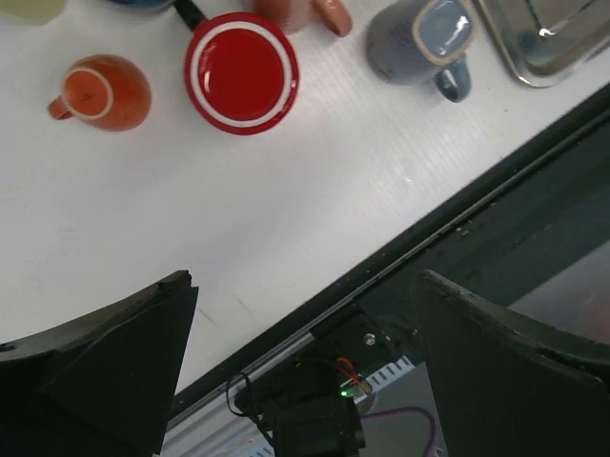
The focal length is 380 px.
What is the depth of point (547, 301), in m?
0.45
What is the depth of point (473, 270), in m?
0.43
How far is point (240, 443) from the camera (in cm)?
48.6
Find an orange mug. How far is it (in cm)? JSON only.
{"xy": [105, 88], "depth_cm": 28.1}
